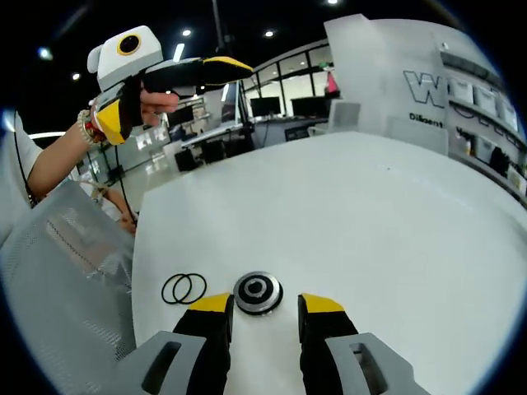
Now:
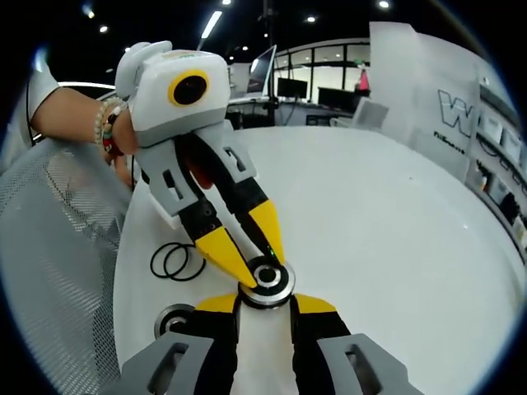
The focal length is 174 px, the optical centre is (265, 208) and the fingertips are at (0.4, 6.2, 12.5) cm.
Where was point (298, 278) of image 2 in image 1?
[286, 284]
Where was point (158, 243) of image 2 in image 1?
[166, 276]
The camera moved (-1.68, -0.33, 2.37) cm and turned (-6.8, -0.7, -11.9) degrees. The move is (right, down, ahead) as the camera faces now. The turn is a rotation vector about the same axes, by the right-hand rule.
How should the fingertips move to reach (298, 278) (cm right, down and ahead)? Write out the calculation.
Same point in image 1: (286, 284)
Lens distortion: too large to triangulate
Estimated depth ≈ 13.8 cm
Right of the camera ≈ 2.8 cm
Down from the camera ≈ 5.9 cm
From the fingertips = (right, down, depth) − fingertips = (2.8, 5.9, 13.8) − (0.4, 6.2, 12.5) = (2.4, -0.3, 1.3) cm
If I closed now, would that point be between the fingertips? maybe
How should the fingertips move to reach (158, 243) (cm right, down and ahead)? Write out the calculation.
Same point in image 1: (166, 276)
Lens distortion: too large to triangulate
Estimated depth ≈ 16.0 cm
Right of the camera ≈ -11.6 cm
Down from the camera ≈ 3.8 cm
From the fingertips = (right, down, depth) − fingertips = (-11.6, 3.8, 16.0) − (0.4, 6.2, 12.5) = (-12.0, -2.4, 3.5) cm
If I closed now, would that point be between the fingertips? no
